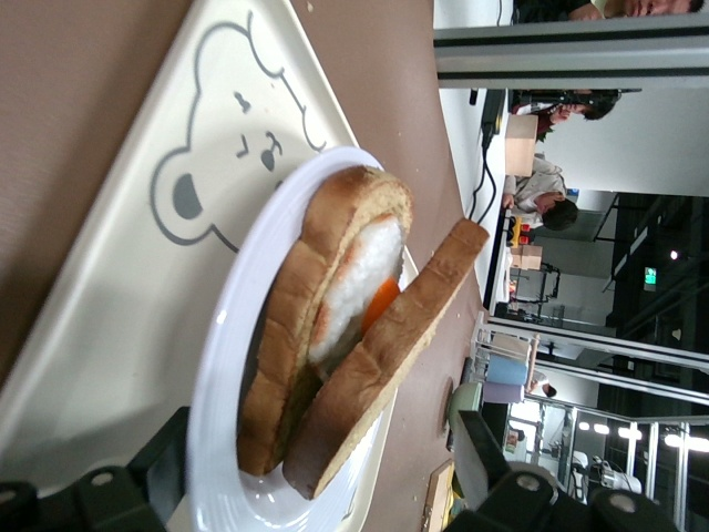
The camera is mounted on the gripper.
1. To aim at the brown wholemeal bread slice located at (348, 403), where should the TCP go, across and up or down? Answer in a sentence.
The offset is 7 millimetres to the right and 10 millimetres up.
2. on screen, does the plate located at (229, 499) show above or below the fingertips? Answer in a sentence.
In the picture, the plate located at (229, 499) is below the fingertips.
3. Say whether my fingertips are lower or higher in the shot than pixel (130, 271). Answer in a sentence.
In the shot, the fingertips appear lower than pixel (130, 271).
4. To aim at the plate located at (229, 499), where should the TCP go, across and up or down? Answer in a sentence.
The offset is 36 millimetres to the left and 19 millimetres down.
